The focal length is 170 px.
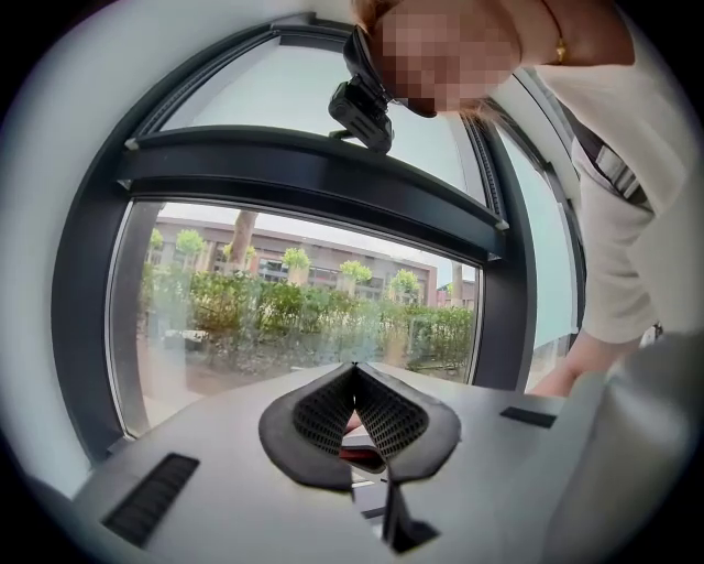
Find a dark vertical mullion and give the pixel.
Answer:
(517, 299)

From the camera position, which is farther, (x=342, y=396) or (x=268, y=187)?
(x=268, y=187)

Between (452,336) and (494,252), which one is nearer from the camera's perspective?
(494,252)

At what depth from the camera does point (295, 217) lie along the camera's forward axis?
10.95 inches

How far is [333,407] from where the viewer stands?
8.1 cm

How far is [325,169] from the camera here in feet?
0.676

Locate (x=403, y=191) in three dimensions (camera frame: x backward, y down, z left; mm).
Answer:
(-239, -141, -80)

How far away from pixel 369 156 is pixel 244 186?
7.94 inches

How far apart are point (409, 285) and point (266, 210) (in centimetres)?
31.2

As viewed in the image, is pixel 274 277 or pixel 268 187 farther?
pixel 274 277

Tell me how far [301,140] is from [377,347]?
0.375 m

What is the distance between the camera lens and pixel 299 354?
0.920ft

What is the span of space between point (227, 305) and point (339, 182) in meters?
0.279

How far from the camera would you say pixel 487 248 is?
0.294 metres

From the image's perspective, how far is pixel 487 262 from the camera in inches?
14.16

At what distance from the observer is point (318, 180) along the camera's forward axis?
0.203 m

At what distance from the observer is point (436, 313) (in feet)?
1.157

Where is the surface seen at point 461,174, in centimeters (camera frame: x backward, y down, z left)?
(-37.6, -30.0, -30.8)
